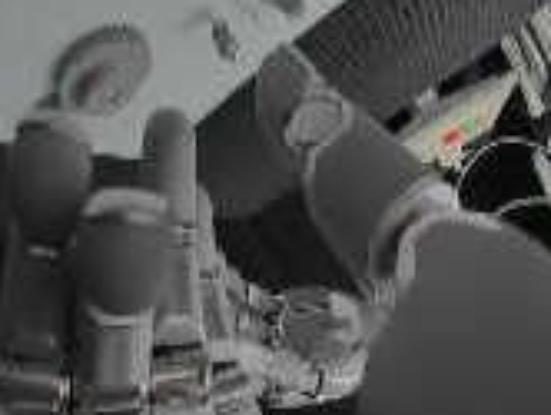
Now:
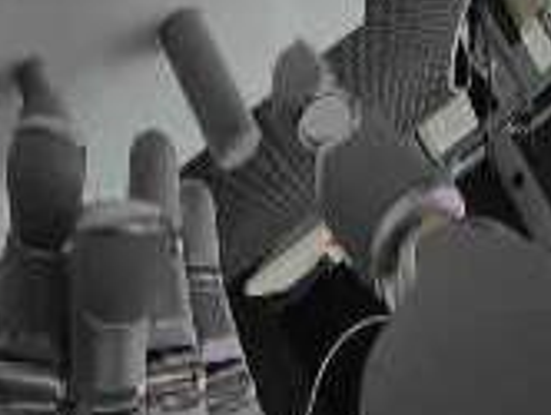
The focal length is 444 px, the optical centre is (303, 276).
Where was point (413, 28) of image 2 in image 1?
out of view
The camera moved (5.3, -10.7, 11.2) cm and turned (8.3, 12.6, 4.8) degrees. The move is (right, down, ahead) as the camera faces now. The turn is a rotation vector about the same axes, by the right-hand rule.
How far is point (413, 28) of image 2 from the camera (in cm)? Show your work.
In image 1: out of view, so can't triangulate
Estimated depth ≈ 30.6 cm
